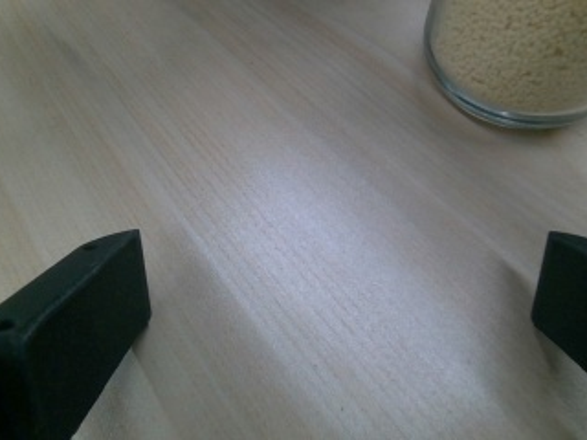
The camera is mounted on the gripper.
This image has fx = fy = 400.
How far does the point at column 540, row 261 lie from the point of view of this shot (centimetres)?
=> 14 cm
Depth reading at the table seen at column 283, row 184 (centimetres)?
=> 15 cm
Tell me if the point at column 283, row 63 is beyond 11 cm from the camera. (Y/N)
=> Y
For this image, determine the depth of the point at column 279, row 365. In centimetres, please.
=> 12 cm
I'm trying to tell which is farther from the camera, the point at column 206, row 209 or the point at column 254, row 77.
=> the point at column 254, row 77
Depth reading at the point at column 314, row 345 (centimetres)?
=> 13 cm
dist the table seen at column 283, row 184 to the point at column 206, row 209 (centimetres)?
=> 3 cm
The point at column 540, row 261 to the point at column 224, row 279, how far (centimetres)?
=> 11 cm
